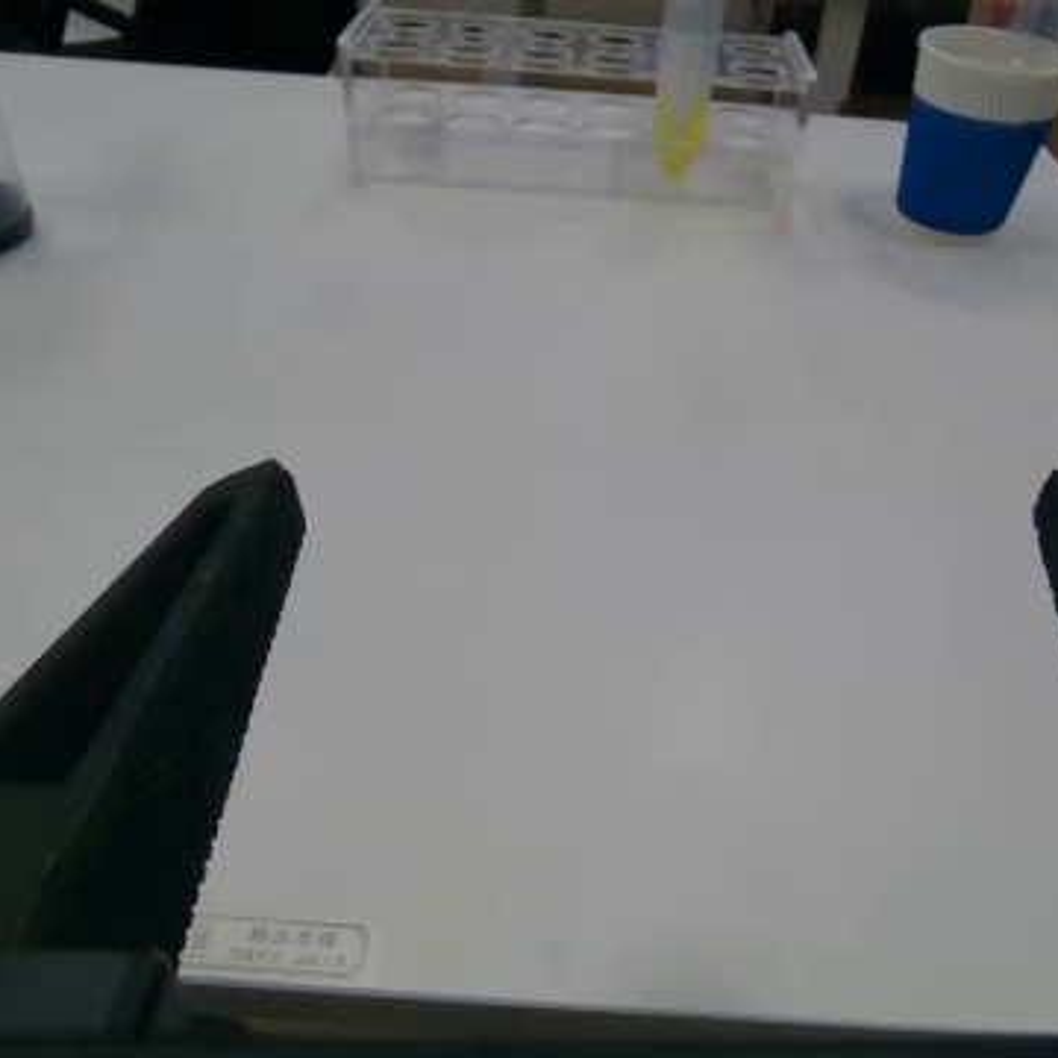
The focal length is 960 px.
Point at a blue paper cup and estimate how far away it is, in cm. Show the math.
Location: (994, 77)
Edges: (908, 121), (1042, 141)
Size in the image = sqrt((1042 - 908)^2 + (141 - 121)^2) = 135 px
Real size ≈ 6.5 cm
Distance = focal length * real size / size in the image = 960 * 6.5 / 135 = 46.2 cm
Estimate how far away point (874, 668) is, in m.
0.290
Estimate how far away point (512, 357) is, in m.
0.401
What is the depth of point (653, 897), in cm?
23.2
